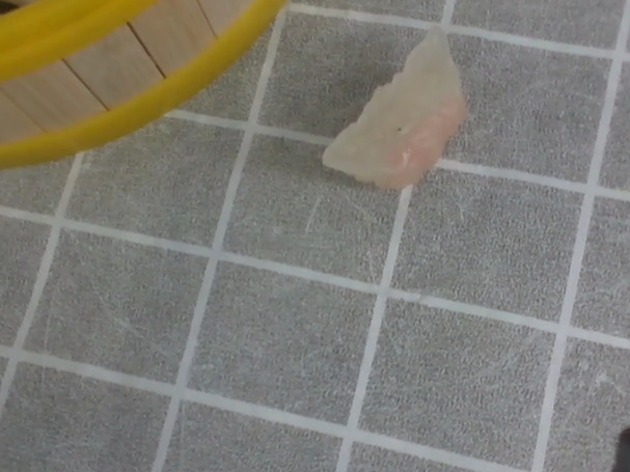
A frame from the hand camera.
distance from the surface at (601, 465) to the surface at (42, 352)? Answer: 15.7 centimeters
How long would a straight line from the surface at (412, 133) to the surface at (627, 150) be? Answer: 6.2 centimeters
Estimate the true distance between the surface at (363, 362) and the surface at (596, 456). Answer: 6.5 centimeters
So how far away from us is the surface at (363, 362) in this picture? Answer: 25.8 centimeters
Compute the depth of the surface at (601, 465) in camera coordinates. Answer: 24.4 centimeters
